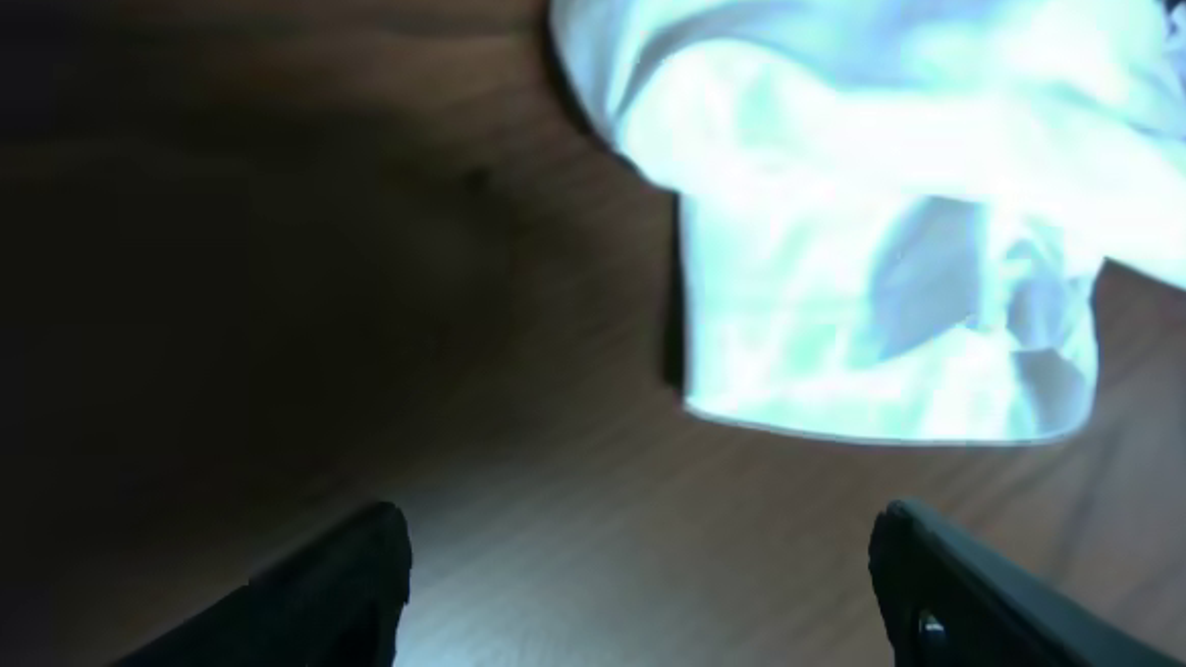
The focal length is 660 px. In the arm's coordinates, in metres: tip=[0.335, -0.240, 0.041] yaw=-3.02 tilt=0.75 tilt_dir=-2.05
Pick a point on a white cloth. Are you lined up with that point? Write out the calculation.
White cloth: pixel (895, 94)
Spot straight below the gripper: (527, 490)
Gap right in the picture ≈ 0.077 m
Gap up in the picture ≈ 0.092 m
Picture right, in the arm's axes = (cos(yaw), sin(yaw)) = (cos(-3.02), sin(-3.02)) = (-0.993, -0.121)
Picture up, in the arm's axes = (-sin(yaw), cos(yaw)) = (0.121, -0.993)
Move = gap right × picture right + gap up × picture up = 0.077 × (-0.993, -0.121) + 0.092 × (0.121, -0.993) = (-0.065, -0.101) m
Goal = tip + move = (0.335, -0.240) + (-0.065, -0.101) = (0.270, -0.341) m
Distance to move = √((-0.065)² + (-0.101)²) = 0.120 m
Lined up (within 0.02 m)? 0.120 ≥ 0.02, so no
